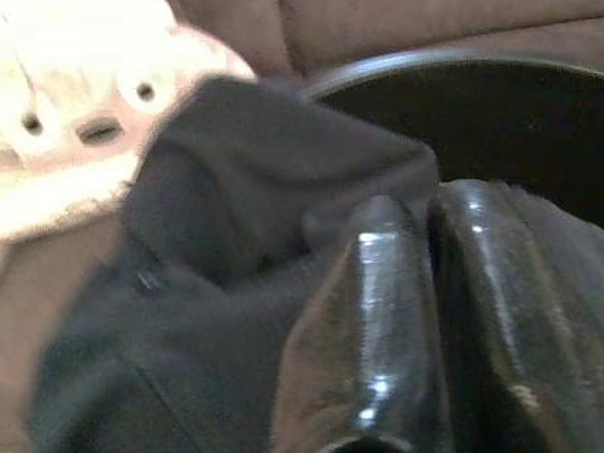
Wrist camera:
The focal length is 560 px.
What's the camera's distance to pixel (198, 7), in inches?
34.1

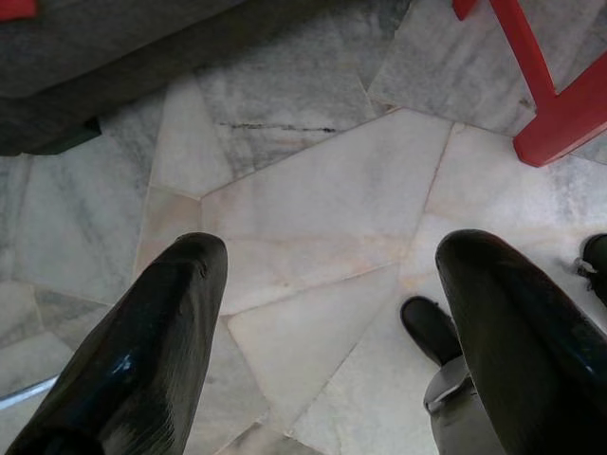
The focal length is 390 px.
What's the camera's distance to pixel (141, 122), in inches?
30.1

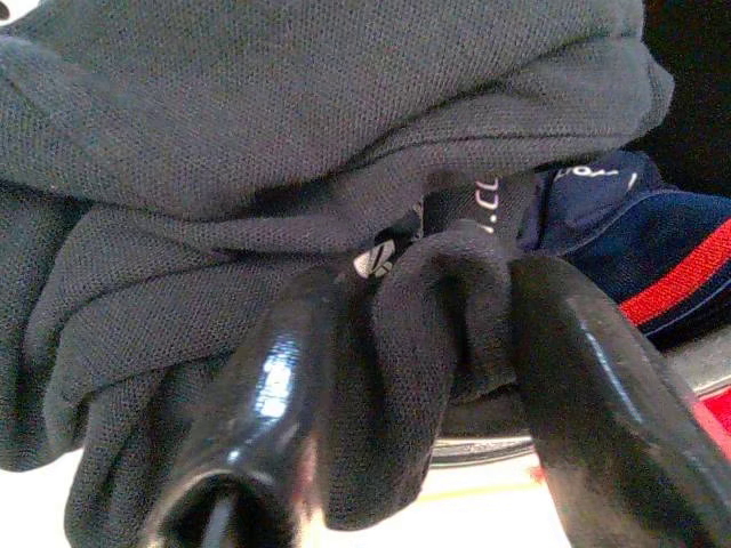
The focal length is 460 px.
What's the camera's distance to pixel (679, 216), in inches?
5.7

